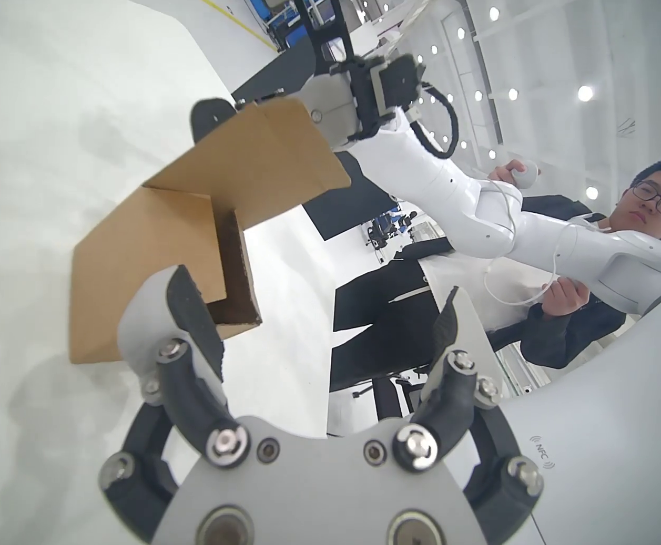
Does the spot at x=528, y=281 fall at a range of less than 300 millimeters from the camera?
No.
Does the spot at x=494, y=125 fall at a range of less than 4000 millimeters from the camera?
No.
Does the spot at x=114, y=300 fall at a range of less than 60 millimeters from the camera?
No.
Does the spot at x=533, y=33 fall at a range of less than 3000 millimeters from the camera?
No.
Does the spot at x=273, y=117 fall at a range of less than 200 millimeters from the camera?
Yes.
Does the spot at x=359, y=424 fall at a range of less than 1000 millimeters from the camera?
No.
